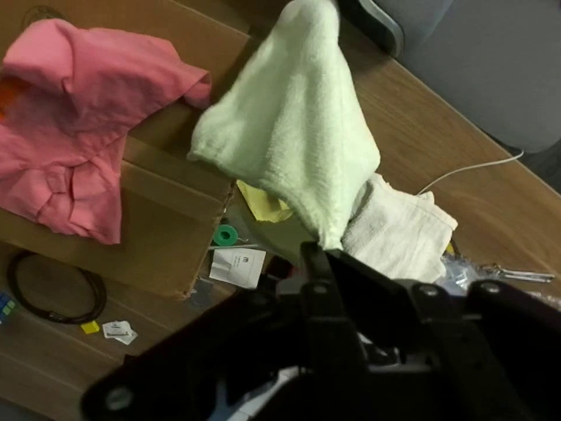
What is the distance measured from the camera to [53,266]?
89.5 cm

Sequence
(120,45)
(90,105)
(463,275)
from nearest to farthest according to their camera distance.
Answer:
(120,45), (90,105), (463,275)

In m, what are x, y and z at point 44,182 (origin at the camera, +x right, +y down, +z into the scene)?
(-0.270, -0.033, 0.474)

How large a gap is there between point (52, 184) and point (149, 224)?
0.12m

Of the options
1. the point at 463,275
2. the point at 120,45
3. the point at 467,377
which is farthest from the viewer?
the point at 463,275

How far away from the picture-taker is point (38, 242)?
534 millimetres

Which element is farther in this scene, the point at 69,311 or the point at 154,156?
the point at 69,311

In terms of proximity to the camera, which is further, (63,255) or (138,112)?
(63,255)

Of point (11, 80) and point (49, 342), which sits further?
point (49, 342)

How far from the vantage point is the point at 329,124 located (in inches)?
6.73

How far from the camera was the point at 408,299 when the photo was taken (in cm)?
12.4

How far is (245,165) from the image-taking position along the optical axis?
7.27 inches

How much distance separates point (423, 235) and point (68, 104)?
0.63 metres

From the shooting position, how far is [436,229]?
0.81m

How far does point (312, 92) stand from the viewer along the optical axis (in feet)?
0.57

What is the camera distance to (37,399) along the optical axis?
3.662ft

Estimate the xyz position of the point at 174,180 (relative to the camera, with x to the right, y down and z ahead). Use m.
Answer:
(-0.123, -0.035, 0.490)

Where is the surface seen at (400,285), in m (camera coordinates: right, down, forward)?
(0.036, 0.023, 0.132)

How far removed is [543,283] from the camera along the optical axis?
893 millimetres

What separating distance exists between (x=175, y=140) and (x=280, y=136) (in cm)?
31.7

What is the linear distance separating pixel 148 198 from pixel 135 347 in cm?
64.4

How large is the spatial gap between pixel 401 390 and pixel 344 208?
8.5cm

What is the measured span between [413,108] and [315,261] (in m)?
0.64
